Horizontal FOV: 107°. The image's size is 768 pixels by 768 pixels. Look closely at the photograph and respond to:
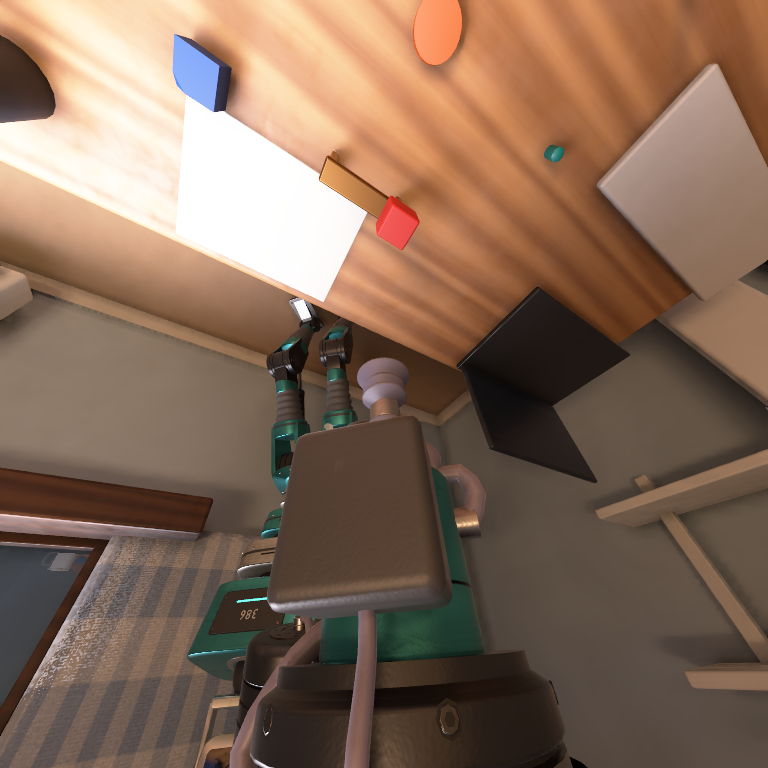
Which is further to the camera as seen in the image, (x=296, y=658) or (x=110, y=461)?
(x=110, y=461)

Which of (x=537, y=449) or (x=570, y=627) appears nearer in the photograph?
(x=537, y=449)

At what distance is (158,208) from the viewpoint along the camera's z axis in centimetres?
40.8

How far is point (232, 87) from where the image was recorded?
1.071ft

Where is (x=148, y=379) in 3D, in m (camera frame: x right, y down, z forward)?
(-0.974, -0.019, 1.166)

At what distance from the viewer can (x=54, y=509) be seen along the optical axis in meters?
0.658

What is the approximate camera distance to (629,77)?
0.338m

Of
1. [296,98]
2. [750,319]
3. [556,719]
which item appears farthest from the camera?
[750,319]

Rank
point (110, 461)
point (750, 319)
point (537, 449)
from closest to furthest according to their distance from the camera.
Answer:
1. point (537, 449)
2. point (750, 319)
3. point (110, 461)

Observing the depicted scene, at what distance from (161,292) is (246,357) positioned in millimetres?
443

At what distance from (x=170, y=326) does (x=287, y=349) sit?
77.7 centimetres

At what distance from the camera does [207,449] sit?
111.8 cm

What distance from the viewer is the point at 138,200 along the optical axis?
40.0 centimetres

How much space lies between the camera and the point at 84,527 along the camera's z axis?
0.693m

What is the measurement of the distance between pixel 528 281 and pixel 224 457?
119.7 cm

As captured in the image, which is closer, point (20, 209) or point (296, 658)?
point (296, 658)

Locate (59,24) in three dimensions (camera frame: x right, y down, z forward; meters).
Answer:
(-0.332, -0.368, 0.289)

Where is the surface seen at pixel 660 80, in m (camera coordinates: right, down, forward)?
(0.334, -0.367, 0.341)

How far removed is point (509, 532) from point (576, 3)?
1.532m

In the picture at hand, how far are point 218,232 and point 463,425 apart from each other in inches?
64.67

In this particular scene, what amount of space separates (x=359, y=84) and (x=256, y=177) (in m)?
0.170

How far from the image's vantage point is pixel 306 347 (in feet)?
3.741

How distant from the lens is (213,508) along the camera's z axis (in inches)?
39.66
